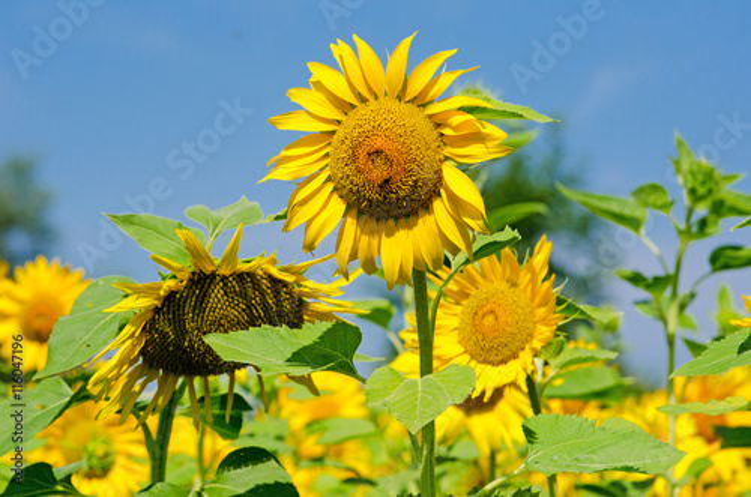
How wide must the gripper open to fit around the sunflower at 202,316? Tell me briefly.
The sunflower at 202,316 measures 0.211m across.

In this picture, how far from the camera is the green leaf at 594,446? Tell me briefly.
Measured from the camera, the green leaf at 594,446 is 0.919m away.

Work out how far the sunflower center disc at 215,317 is from the camera's viewpoint. Tell me briefly.
The sunflower center disc at 215,317 sits 1.001m from the camera.

Can you estimate how long the sunflower center disc at 215,317 is? Tell me briefly.
The maximum extent of the sunflower center disc at 215,317 is roughly 0.136m.

